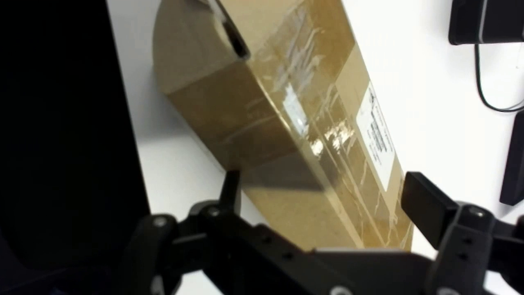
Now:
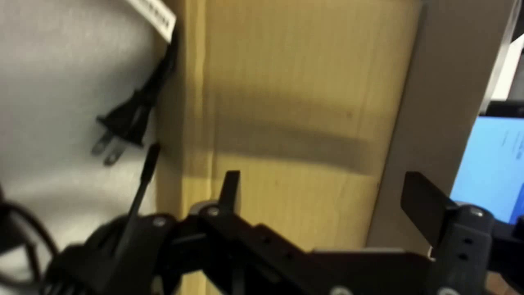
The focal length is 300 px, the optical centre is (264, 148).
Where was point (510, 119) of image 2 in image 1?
out of view
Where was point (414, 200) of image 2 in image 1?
on the gripper
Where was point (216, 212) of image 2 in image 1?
on the gripper
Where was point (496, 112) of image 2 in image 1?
out of view
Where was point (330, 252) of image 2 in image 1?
on the gripper
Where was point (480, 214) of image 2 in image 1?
on the gripper
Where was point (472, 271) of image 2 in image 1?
on the gripper
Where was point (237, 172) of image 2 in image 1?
on the gripper
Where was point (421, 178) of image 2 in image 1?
on the gripper
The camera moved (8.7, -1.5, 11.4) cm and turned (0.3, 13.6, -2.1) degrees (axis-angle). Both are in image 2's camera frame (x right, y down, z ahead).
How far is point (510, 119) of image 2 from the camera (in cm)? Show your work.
Match in image 1: out of view, so can't triangulate
Estimated depth ≈ 36.4 cm
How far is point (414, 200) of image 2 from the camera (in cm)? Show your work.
Match in image 1: it moves with the camera, so can't triangulate
Estimated depth ≈ 14.6 cm
